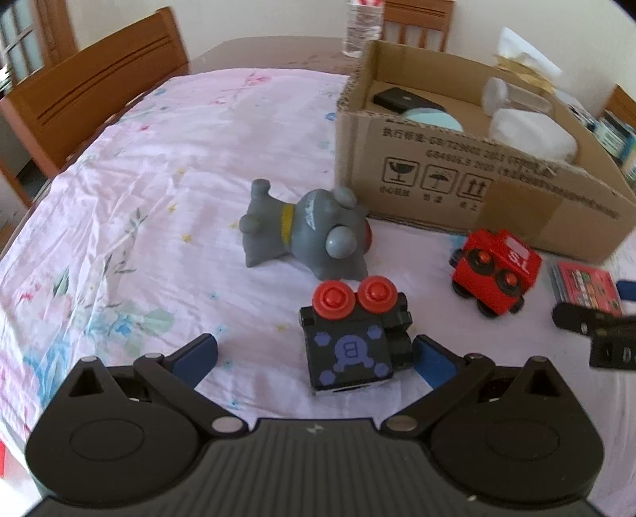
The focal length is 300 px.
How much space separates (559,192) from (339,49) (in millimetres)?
495

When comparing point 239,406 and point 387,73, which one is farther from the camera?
point 387,73

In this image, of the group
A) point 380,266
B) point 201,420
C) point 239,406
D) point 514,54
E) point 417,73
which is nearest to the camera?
point 201,420

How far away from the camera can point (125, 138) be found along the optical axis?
269mm

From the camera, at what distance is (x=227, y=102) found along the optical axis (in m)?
0.300

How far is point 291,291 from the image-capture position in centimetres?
16.7

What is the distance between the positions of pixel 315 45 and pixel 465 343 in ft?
1.928

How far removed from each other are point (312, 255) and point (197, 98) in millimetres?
304

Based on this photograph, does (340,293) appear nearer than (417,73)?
Yes

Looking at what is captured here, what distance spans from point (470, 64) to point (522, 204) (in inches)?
9.63

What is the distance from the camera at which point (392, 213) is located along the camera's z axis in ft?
0.624

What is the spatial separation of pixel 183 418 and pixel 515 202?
0.659ft

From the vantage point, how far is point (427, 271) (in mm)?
175

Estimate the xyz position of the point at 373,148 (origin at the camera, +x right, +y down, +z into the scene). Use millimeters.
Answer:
(32, -65, 152)

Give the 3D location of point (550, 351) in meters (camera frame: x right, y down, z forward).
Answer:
(0.153, 0.055, 0.141)

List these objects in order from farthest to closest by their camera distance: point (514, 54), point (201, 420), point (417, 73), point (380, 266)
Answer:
point (514, 54) → point (417, 73) → point (380, 266) → point (201, 420)

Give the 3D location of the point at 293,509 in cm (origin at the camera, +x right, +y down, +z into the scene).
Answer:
(-0.3, 3.9, 3.6)

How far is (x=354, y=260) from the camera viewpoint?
156 mm

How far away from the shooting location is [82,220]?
197 mm

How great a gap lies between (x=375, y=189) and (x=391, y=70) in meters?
0.242

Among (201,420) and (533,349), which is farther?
(533,349)

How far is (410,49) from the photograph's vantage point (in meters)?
0.273

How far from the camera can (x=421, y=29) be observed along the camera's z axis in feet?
2.732
